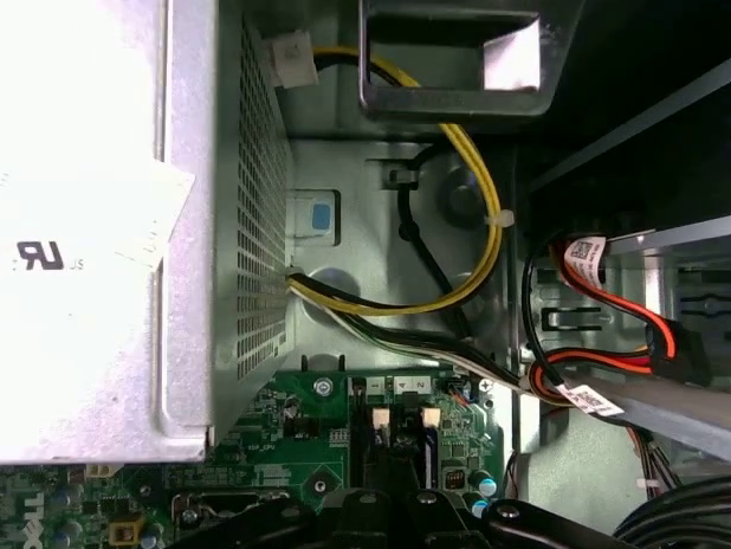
Tell me the distance from the camera to the white slot latches at [381, 413]. [meters]
Answer: About 0.191 meters.
What depth would a depth sensor at the camera report for pixel [579, 82] (meters)?
Answer: About 0.159 meters.
Quick one: depth of pixel [99, 56] (meters)?
Answer: About 0.067 meters.
Depth to pixel [632, 277], please. [meters]
Answer: About 0.227 meters.
is pixel [568, 112] more distant from the lens than pixel [292, 33]
Answer: Yep.
how far away is pixel [372, 96] from the camera in this shot
[meters]
Answer: About 0.072 meters.
How much distance lies between the white slot latches at [381, 413] and pixel [579, 82], point to point (meters)?
Answer: About 0.142 meters.
